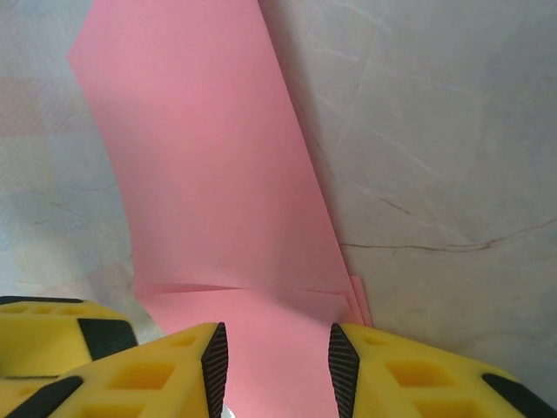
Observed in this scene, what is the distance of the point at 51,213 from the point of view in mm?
199

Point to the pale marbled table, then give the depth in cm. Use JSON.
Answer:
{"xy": [435, 130], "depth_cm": 6.5}

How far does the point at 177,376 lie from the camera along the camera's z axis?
6.3 centimetres

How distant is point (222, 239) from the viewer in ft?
0.360

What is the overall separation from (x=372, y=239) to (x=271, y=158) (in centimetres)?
3.3

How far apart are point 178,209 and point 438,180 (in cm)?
8.4

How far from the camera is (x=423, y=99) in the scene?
65mm

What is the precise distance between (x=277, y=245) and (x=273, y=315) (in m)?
0.024

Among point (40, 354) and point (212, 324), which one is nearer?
point (212, 324)

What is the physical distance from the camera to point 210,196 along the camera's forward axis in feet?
0.353

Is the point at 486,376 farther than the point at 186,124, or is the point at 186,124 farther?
the point at 186,124

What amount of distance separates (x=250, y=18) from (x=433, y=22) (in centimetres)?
4.3

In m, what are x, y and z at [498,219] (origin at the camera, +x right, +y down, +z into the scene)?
(0.041, 0.002, 0.063)

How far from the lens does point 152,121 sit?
0.116 meters

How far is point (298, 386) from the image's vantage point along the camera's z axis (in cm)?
10.7

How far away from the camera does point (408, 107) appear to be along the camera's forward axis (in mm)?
67

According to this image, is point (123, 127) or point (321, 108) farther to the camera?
point (123, 127)

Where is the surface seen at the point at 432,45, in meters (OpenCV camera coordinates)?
(0.029, -0.030, 0.062)
